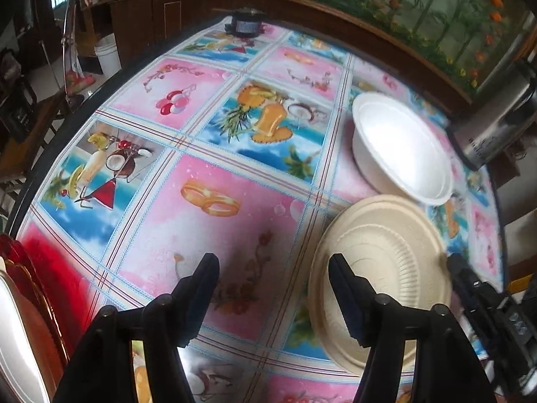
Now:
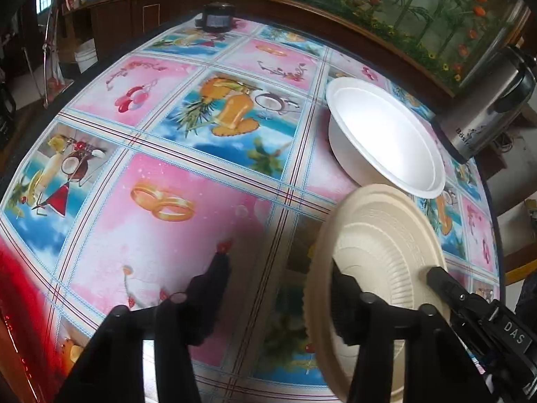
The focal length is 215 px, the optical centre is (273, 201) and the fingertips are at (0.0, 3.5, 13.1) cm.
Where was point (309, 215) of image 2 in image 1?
[335, 215]
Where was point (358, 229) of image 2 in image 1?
[371, 229]
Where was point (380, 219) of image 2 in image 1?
[391, 222]
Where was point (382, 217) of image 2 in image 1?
[393, 221]
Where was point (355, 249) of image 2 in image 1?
[367, 245]
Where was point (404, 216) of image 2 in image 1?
[412, 222]
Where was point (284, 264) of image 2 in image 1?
[313, 256]
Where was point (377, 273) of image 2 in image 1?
[387, 265]
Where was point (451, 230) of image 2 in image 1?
[457, 234]
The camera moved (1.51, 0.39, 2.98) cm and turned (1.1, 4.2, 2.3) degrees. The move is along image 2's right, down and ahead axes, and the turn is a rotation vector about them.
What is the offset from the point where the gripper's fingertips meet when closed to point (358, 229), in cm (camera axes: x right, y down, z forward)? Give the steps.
In image 1: (371, 229)
Lens distortion: small
Without the rotation = (371, 229) rotated by (-1.1, -4.2, -2.3) degrees = (354, 229)
Disparity in x = 354 - 358 = -4 px, too small to triangulate
Depth ≈ 14.4 cm
Right of the camera ≈ 6.1 cm
Down from the camera ≈ 2.0 cm
From the fingertips = (right, down, depth) - fingertips = (6.1, 2.0, 14.4) - (0.0, 3.5, 13.1) = (6.1, -1.5, 1.3) cm
Would closing now pinch that exact spot? no
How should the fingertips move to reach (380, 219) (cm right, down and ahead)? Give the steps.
In image 1: (391, 222)
Lens distortion: too large to triangulate
Depth ≈ 14.0 cm
Right of the camera ≈ 7.7 cm
Down from the camera ≈ 1.3 cm
From the fingertips = (right, down, depth) - fingertips = (7.7, 1.3, 14.0) - (0.0, 3.5, 13.1) = (7.7, -2.2, 0.9) cm
Would closing now pinch that exact spot? no
